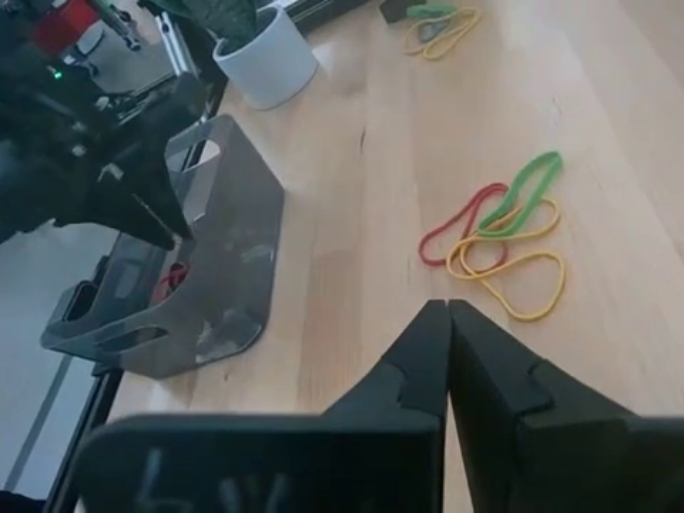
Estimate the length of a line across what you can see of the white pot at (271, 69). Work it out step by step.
True span ≈ 9.4 cm
Opposite edges: (235, 86), (299, 34)
Span in the image = √((299 - 235)² + (86 - 34)²) = 82 px
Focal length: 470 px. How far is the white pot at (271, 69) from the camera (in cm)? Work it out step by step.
Depth = focal length × true span / span in the image = 470 × 9.4 / 82 = 53.9 cm
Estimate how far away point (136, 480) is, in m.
0.035
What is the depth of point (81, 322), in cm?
34.2
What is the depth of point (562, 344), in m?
0.234
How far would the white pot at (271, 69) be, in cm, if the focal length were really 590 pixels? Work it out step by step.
Depth = focal length × true span / span in the image = 590 × 9.4 / 82 = 67.6 cm
